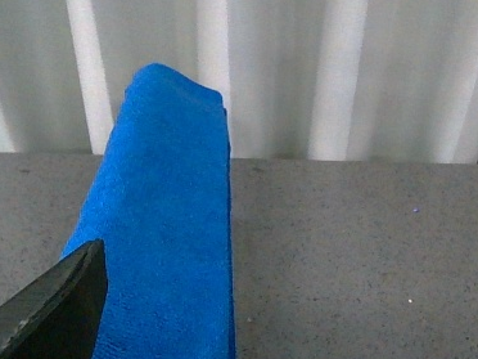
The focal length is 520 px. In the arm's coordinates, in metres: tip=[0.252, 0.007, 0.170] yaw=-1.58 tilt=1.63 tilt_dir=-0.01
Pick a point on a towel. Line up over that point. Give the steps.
Towel: pixel (163, 264)
Where the gripper would land: below the picture
Gap right in the picture ≈ -0.063 m
Gap up in the picture ≈ 0.155 m
Picture right, in the arm's axes = (cos(yaw), sin(yaw)) = (cos(-1.58), sin(-1.58)) = (-0.009, -1.000)
Picture up, in the arm's axes = (-sin(yaw), cos(yaw)) = (1.000, -0.009)
Move = gap right × picture right + gap up × picture up = -0.063 × (-0.009, -1.000) + 0.155 × (1.000, -0.009) = (0.156, 0.062) m
New position = tip + move = (0.252, 0.007) + (0.156, 0.062) = (0.408, 0.069) m
Length of the move = √(0.156² + 0.062²) = 0.168 m
Lined up to begin with (within 0.02 m)? 0.168 ≥ 0.02, so no
